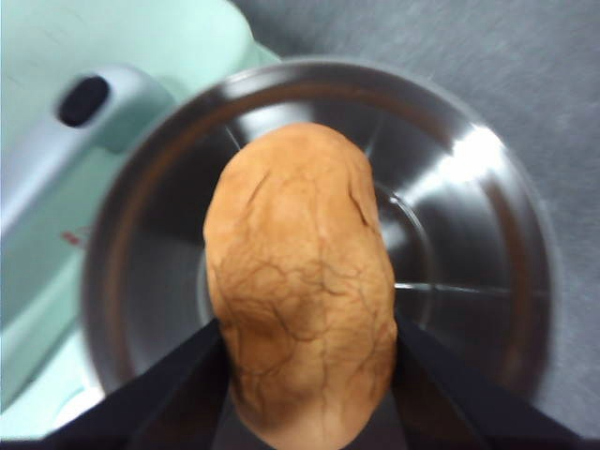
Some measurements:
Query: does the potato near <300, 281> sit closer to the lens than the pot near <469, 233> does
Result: Yes.
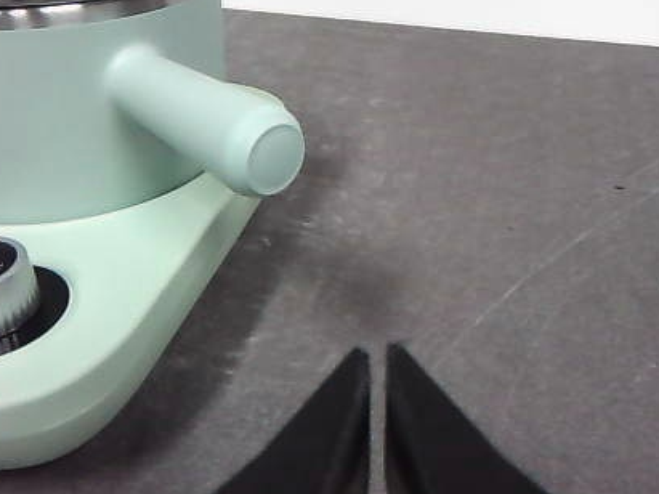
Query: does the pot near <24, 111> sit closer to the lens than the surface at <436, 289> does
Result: Yes.
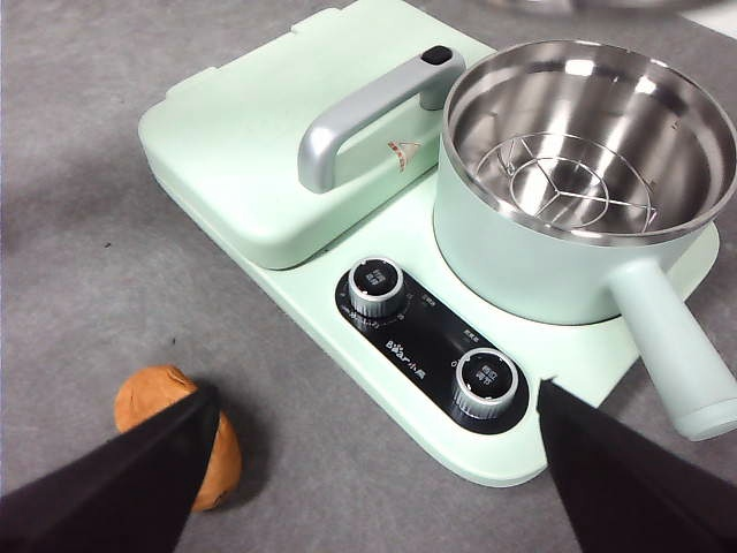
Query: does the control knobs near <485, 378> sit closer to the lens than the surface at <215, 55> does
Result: Yes.
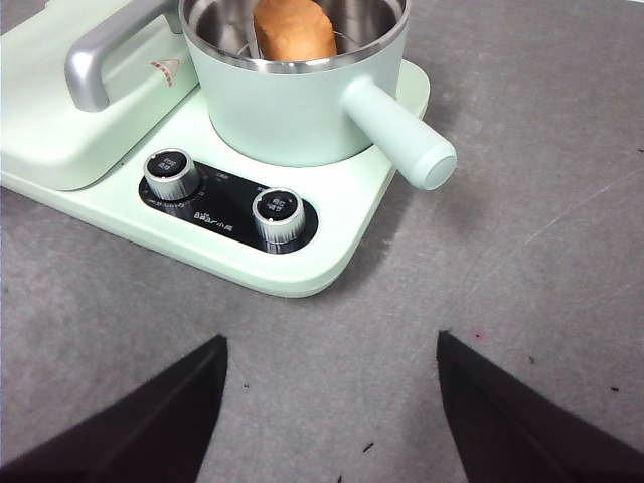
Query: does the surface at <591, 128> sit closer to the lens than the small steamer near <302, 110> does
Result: No.
